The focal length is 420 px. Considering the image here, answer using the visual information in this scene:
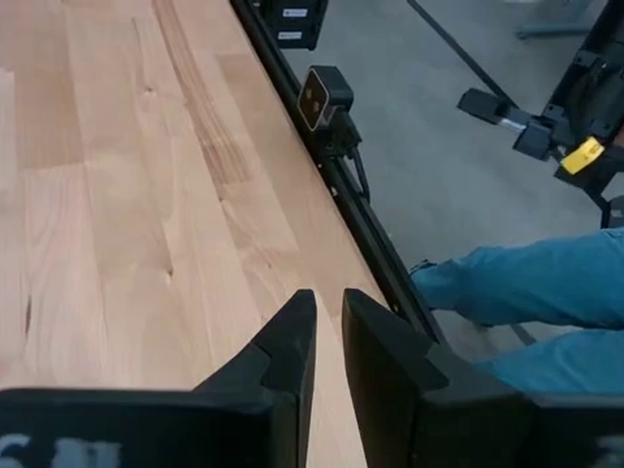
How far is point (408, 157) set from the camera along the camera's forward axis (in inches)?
65.26

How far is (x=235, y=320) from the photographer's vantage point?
28.2 centimetres

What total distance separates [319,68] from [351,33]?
2001mm

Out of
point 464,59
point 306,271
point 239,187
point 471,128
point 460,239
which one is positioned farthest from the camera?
point 464,59

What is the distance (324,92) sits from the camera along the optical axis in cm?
37.0

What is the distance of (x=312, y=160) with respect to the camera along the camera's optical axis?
0.397m

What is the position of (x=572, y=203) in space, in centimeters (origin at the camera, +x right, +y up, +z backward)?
(103.8, 12.2, -174.0)

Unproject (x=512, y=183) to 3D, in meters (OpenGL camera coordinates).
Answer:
(0.794, 0.198, -1.721)

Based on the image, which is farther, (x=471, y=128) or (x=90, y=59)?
(x=471, y=128)

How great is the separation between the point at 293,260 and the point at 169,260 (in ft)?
0.300

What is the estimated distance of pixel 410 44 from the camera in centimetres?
225.2

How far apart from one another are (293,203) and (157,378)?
0.177 metres

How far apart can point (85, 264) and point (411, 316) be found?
0.235 metres

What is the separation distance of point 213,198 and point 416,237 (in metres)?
1.154

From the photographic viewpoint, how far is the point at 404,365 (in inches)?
2.62

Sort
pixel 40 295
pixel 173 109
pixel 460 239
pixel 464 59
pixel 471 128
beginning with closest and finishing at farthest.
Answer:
pixel 40 295
pixel 173 109
pixel 460 239
pixel 471 128
pixel 464 59

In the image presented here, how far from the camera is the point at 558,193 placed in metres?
1.759

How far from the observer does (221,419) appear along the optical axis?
3.5 cm

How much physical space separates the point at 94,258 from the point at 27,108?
169 millimetres

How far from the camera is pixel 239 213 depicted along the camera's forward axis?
0.337m

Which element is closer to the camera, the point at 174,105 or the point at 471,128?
the point at 174,105

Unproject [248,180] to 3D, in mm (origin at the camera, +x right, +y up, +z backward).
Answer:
(-55, 46, -361)

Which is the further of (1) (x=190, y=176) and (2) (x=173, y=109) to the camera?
(2) (x=173, y=109)
